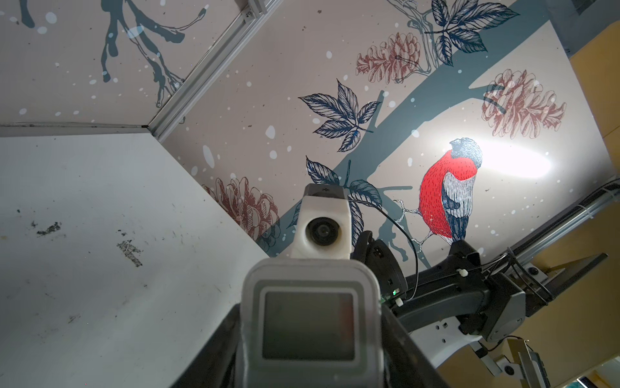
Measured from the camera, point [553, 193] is 65.8 cm away.
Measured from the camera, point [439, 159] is 63.8 cm away.
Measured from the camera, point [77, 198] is 32.6 cm away.
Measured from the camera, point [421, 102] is 59.9 cm away.
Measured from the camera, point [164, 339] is 29.9 cm away.
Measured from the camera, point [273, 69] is 59.6 cm away.
